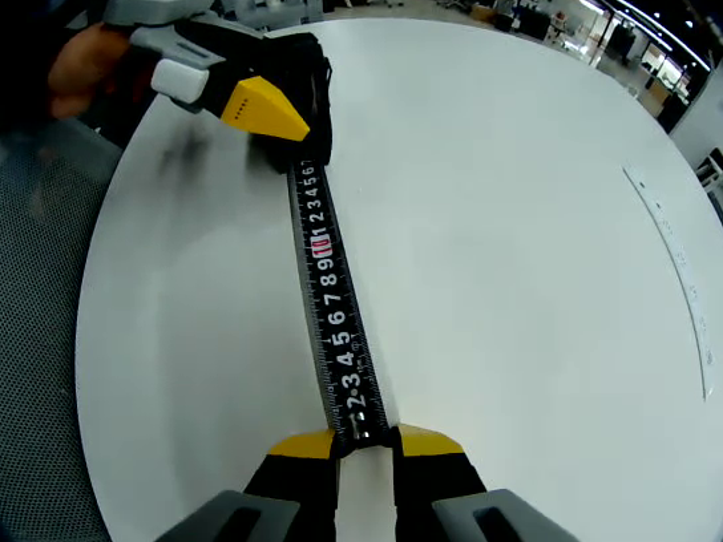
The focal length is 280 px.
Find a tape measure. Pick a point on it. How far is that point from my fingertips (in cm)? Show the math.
Where the fingertips would meet: at (363, 425), depth ~ 12.5 cm
Tape measure: at (352, 401), depth ~ 11.7 cm
Ahead = object depth - fingertip depth = 11.7 - 12.5 = -0.8 cm
Right of the fingertips ~ -0.5 cm
Down from the fingertips ~ -1.6 cm
Distance = sqrt(ahead**2 + right**2 + down**2) = sqrt((-0.8)**2 + (-0.5)**2 + (-1.6)**2) = 1.9 cm
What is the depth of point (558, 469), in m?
0.113
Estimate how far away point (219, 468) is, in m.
0.120
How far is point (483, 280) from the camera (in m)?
0.153
